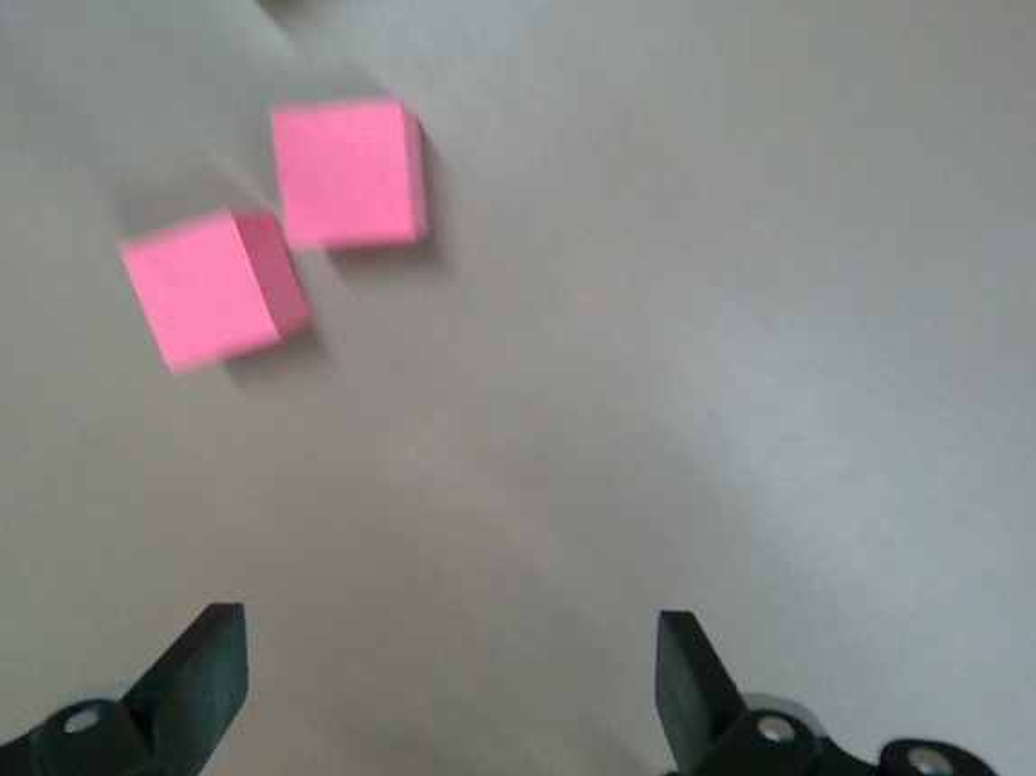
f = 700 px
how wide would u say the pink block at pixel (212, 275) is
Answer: 7.7cm
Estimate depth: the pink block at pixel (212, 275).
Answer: 33.1cm
